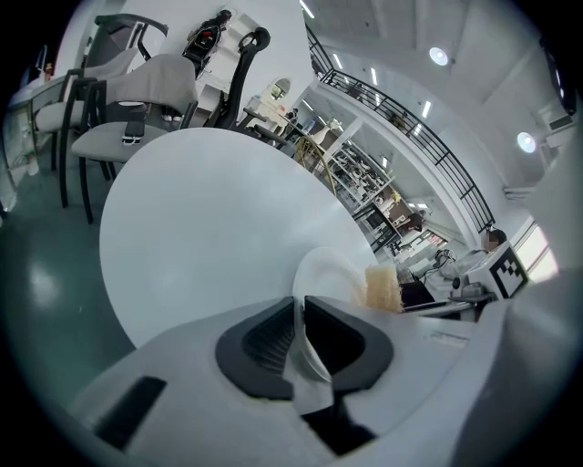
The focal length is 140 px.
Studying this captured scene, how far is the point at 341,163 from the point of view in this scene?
153.17 inches

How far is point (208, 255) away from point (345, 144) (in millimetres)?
4777

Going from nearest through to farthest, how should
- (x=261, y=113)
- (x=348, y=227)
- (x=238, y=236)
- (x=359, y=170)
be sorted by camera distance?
(x=238, y=236), (x=348, y=227), (x=261, y=113), (x=359, y=170)

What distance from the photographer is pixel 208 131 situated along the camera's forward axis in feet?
0.607

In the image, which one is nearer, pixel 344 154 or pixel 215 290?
pixel 215 290

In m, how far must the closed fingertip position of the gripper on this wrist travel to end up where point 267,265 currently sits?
0.045

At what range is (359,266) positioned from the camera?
261 mm

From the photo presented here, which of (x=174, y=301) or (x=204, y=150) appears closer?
(x=174, y=301)

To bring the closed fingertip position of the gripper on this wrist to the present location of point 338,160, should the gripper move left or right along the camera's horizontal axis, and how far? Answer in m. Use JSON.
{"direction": "right", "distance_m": 1.341}

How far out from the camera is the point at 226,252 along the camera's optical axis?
0.371 ft

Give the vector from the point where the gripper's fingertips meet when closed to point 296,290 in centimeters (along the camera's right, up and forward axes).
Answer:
(-0.6, -1.0, 2.5)

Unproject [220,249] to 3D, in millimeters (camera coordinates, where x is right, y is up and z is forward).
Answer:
(-65, -18, 111)

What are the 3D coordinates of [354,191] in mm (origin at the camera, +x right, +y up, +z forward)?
(1835, 1133, 3942)

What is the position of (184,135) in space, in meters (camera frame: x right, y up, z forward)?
(-0.159, 0.135, 0.143)

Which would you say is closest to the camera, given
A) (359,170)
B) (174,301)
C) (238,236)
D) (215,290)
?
(174,301)

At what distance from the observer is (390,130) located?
2.793 meters

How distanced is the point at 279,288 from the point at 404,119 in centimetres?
520.3

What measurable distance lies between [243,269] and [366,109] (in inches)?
192.06

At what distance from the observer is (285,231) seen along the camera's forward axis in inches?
7.14

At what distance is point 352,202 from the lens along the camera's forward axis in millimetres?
4116

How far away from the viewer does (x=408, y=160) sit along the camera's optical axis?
9.156ft

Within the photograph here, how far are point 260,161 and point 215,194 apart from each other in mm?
141

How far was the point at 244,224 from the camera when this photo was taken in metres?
0.143

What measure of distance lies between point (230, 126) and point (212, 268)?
88.3 cm

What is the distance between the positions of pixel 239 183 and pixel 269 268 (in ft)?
0.386

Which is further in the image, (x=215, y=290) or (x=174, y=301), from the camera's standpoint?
(x=215, y=290)

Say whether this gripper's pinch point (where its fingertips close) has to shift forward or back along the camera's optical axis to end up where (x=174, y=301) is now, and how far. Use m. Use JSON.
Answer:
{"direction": "back", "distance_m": 0.045}
